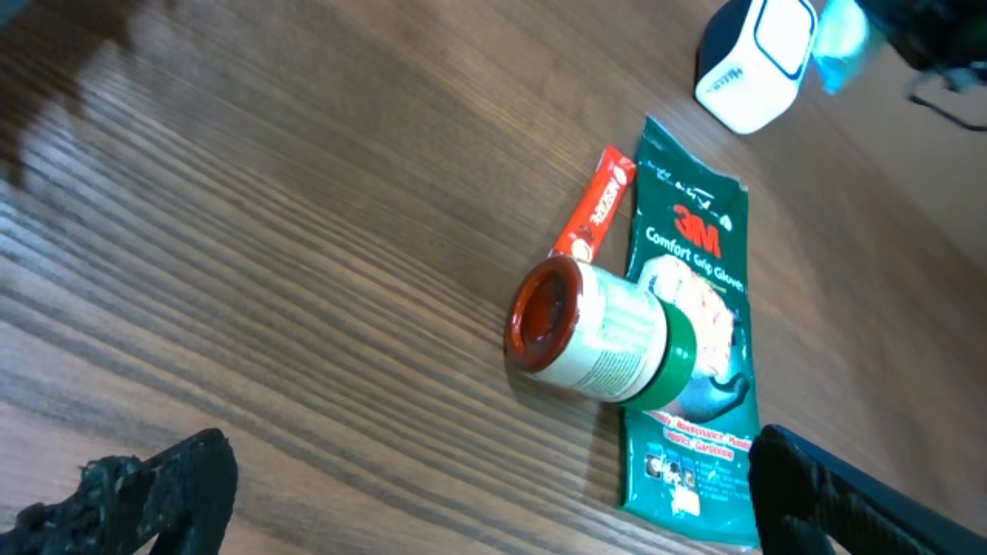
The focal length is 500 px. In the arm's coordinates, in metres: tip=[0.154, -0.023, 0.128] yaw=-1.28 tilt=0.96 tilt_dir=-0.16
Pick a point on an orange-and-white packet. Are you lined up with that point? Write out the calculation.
Orange-and-white packet: pixel (588, 225)
Spot straight below the gripper: (312, 464)
Gap right in the picture ≈ 0.155 m
Gap up in the picture ≈ 0.151 m
Picture right, in the arm's axes = (cos(yaw), sin(yaw)) = (cos(-1.28), sin(-1.28)) = (0.287, -0.958)
Picture up, in the arm's axes = (-sin(yaw), cos(yaw)) = (0.958, 0.287)
Move = gap right × picture right + gap up × picture up = 0.155 × (0.287, -0.958) + 0.151 × (0.958, 0.287) = (0.189, -0.105) m
Goal = tip + move = (0.154, -0.023) + (0.189, -0.105) = (0.343, -0.128) m
Length of the move = √(0.189² + (-0.105)²) = 0.216 m
Lined up (within 0.02 m)? 0.216 ≥ 0.02, so no
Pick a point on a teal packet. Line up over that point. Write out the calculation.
Teal packet: pixel (690, 438)
Spot straight below the gripper: (312, 464)
Gap right in the picture ≈ 0.230 m
Gap up in the picture ≈ 0.019 m
Picture right, in the arm's axes = (cos(yaw), sin(yaw)) = (cos(-1.28), sin(-1.28)) = (0.287, -0.958)
Picture up, in the arm's axes = (-sin(yaw), cos(yaw)) = (0.958, 0.287)
Move = gap right × picture right + gap up × picture up = 0.230 × (0.287, -0.958) + 0.019 × (0.958, 0.287) = (0.084, -0.215) m
Goal = tip + move = (0.154, -0.023) + (0.084, -0.215) = (0.238, -0.238) m
Length of the move = √(0.084² + (-0.215)²) = 0.231 m
Lined up before moving (within 0.02 m)? 0.231 ≥ 0.02, so no
